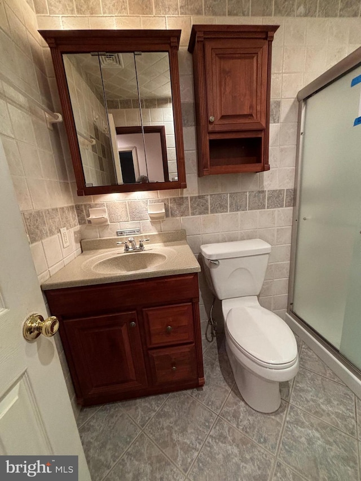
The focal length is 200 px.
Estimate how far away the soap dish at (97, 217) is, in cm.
130.9
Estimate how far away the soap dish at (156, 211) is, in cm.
133.9
